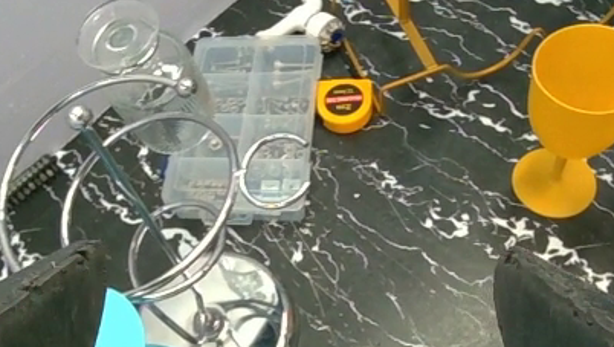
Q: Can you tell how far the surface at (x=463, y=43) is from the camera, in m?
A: The depth is 0.715 m.
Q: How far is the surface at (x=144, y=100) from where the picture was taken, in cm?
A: Roughly 44.3 cm from the viewpoint.
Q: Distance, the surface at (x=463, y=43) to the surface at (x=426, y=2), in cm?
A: Estimated: 7.3 cm.
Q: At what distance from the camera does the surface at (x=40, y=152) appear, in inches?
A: Roughly 27.7 in.
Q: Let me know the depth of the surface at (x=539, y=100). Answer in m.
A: Estimated at 0.486 m.
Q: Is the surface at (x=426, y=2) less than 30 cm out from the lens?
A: No
